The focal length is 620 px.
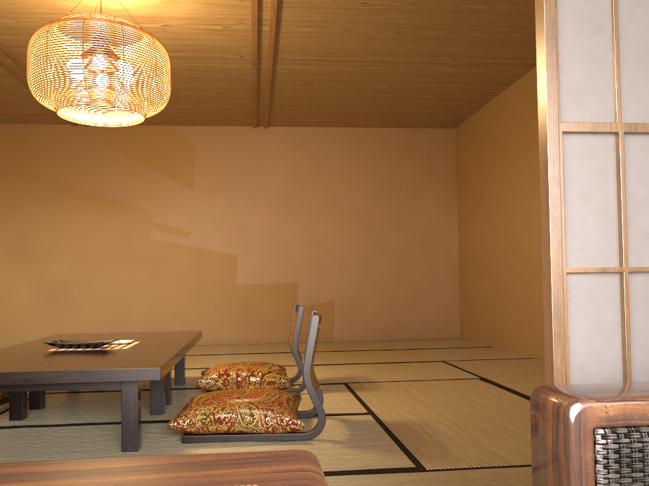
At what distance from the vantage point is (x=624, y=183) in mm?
1291

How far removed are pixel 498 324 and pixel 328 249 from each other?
82.9 inches

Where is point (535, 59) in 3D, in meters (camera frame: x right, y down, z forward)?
(1.74, -1.51, 5.19)

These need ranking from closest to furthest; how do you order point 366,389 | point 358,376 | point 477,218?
point 366,389 < point 358,376 < point 477,218

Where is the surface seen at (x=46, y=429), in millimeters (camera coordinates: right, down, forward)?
(-1347, 903, 2971)

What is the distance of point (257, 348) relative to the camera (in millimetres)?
6539

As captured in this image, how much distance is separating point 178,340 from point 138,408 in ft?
3.76

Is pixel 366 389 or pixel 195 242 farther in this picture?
pixel 195 242

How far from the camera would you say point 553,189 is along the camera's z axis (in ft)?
4.16

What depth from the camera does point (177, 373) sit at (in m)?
4.23

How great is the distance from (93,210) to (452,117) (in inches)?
163

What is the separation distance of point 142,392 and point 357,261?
3711 millimetres

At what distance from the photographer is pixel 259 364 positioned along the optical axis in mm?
4006

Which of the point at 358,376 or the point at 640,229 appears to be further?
the point at 358,376

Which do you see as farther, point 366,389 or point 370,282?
point 370,282

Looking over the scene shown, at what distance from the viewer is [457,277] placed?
7.35 metres

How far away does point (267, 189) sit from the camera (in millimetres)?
7163

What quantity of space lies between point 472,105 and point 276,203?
94.0 inches

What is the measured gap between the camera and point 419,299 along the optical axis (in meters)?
7.28

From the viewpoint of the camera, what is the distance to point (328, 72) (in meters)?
5.40

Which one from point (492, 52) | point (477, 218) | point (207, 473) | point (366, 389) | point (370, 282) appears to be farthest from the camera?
point (370, 282)

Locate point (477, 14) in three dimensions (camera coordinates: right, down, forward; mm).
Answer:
(1040, -1559, 4293)

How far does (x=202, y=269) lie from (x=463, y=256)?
118 inches
